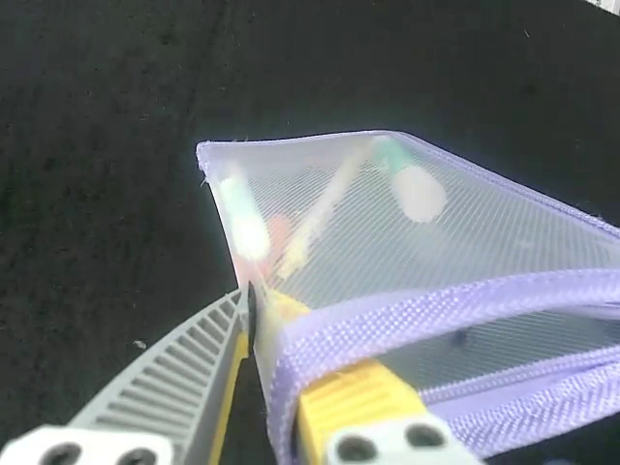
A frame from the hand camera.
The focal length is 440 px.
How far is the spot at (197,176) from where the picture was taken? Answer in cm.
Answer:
26.7 cm
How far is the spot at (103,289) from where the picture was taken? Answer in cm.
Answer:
26.0 cm
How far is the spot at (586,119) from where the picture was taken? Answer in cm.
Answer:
29.8 cm
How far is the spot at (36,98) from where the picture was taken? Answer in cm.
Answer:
26.0 cm
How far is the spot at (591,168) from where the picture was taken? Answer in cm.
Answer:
29.8 cm
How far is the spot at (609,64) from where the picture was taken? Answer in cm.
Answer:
30.0 cm
